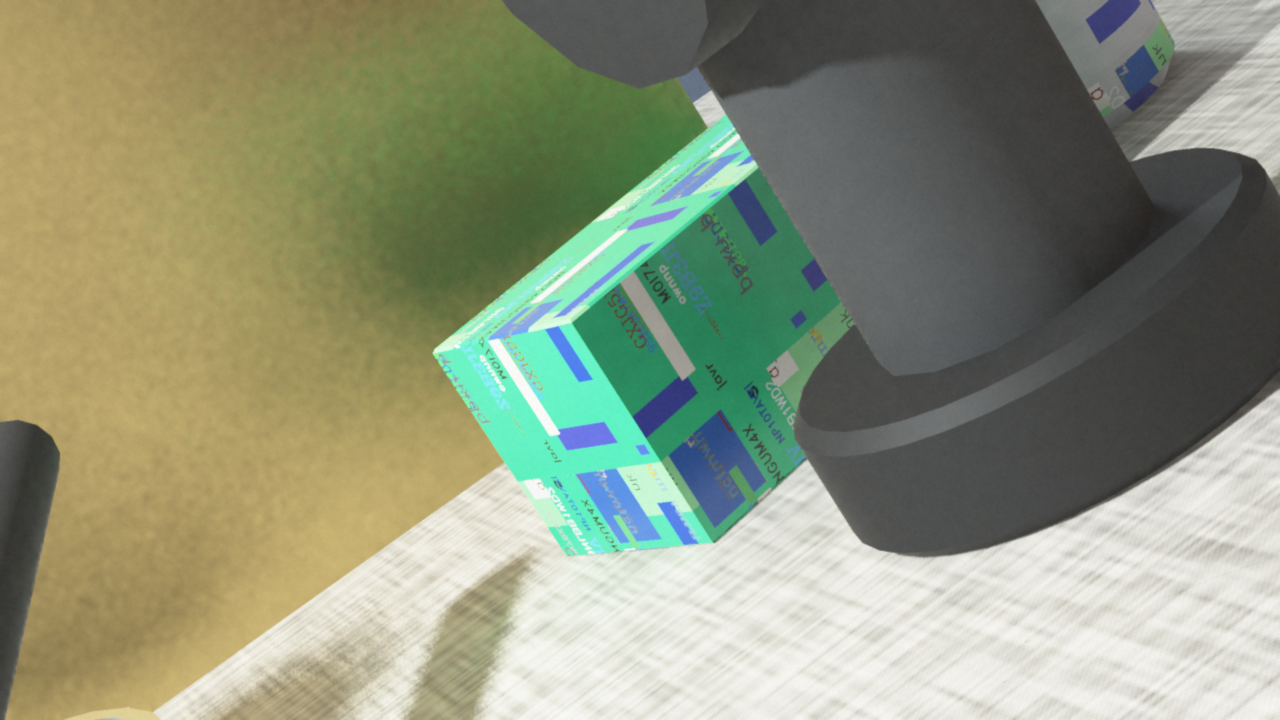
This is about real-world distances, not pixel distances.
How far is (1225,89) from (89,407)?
14.16 inches

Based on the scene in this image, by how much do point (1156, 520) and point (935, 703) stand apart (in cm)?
6.3

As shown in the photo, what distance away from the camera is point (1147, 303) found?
620 millimetres

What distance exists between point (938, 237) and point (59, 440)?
36.3 cm

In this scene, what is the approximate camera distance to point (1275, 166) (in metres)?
0.77

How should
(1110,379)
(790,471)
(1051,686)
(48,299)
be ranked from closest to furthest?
(1051,686) < (1110,379) < (790,471) < (48,299)

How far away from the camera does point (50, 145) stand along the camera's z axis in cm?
89.1

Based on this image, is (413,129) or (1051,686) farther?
(413,129)

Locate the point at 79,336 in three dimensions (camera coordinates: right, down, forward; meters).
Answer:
(-0.174, -0.007, 0.898)

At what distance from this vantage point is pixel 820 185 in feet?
2.11

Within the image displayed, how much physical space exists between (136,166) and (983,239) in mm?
352

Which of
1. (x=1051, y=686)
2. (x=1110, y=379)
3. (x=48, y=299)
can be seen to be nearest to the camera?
(x=1051, y=686)

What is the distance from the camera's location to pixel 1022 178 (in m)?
0.64

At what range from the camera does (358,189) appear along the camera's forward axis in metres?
0.92

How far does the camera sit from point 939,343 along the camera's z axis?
0.65 meters

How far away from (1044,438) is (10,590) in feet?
0.78

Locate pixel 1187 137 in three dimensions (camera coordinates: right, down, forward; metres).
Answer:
(0.158, -0.064, 0.834)

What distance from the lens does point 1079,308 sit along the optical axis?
0.64 meters

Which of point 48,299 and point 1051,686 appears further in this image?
point 48,299

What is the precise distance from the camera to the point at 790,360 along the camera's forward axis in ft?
2.53

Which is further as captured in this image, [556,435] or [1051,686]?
[556,435]

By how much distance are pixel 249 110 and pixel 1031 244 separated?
34.5cm

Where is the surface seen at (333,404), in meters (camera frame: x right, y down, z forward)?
(-0.098, 0.014, 0.924)
